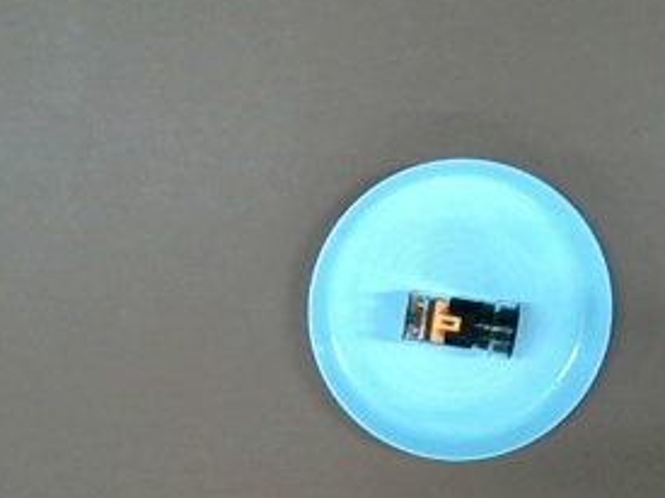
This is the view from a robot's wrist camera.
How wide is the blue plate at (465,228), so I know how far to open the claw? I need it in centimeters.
18.6

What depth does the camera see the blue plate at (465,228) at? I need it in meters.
0.580

